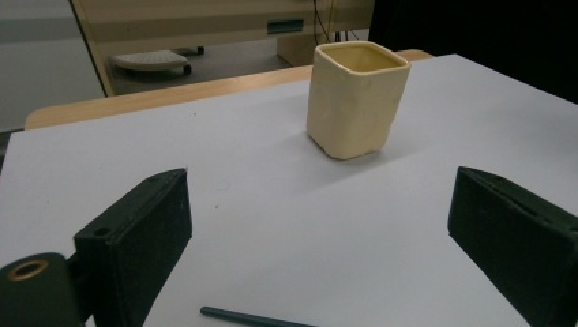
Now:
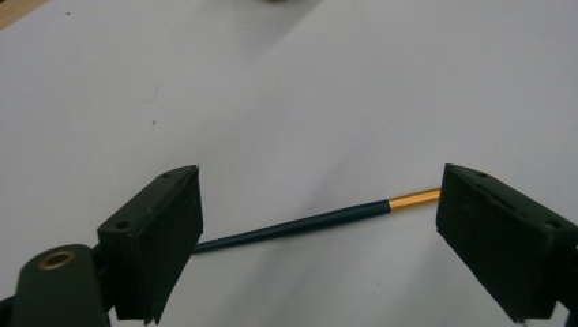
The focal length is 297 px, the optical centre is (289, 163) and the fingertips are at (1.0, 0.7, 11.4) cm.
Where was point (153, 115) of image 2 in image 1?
[219, 201]
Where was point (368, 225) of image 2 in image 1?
out of view
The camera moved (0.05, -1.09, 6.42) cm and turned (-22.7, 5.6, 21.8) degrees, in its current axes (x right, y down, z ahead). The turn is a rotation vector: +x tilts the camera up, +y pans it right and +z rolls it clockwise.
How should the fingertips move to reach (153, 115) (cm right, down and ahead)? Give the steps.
In image 1: (219, 201)
Lens distortion: small
Corrected for the turn = (219, 201) rotated by (22.7, -5.6, -21.8) degrees = (184, 114)
Shift in x = 184 - 153 = 31 px
Pixels from centre = 184 - 289 = -105 px
Depth = (focal length * move right - pixels from centre * move ahead) / shift = (297 * 0.05 - (-105) * 6.42) / 31 = (14.85 - (-674.1)) / 31 = 688.95 / 31 = 22.2 cm
Right of the camera = (x - centre x) * depth / focal length = (153 - 289) * 22.2 / 297 = -10.2 cm
Down from the camera = (y - centre y) * depth / focal length = (115 - 163) * 22.2 / 297 = -3.6 cm
Offset = (right, down, depth) - fingertips = (-10.2, -3.6, 22.2) - (1.0, 0.7, 11.4) = (-11.2, -4.3, 10.8) cm
Between the fingers? no
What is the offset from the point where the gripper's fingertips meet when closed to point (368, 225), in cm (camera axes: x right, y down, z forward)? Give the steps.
In image 1: out of view, so can't triangulate
Estimated depth ≈ 16.2 cm
Right of the camera = (x - centre x) * depth / focal length = (368 - 289) * 16.2 / 297 = 4.3 cm
Down from the camera = (y - centre y) * depth / focal length = (225 - 163) * 16.2 / 297 = 3.4 cm
Offset = (right, down, depth) - fingertips = (4.3, 3.4, 16.2) - (1.0, 0.7, 11.4) = (3.3, 2.7, 4.8) cm
Between the fingers? no
